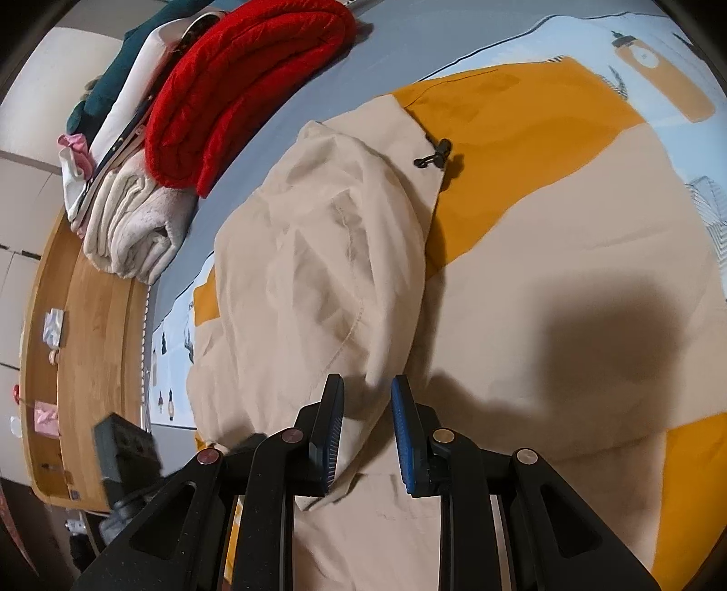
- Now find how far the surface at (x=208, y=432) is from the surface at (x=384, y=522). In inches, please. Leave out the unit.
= 10.0
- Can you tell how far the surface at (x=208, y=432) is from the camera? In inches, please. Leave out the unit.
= 11.5
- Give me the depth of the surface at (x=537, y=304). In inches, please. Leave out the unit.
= 5.1
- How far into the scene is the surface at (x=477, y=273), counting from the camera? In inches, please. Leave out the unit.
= 6.1
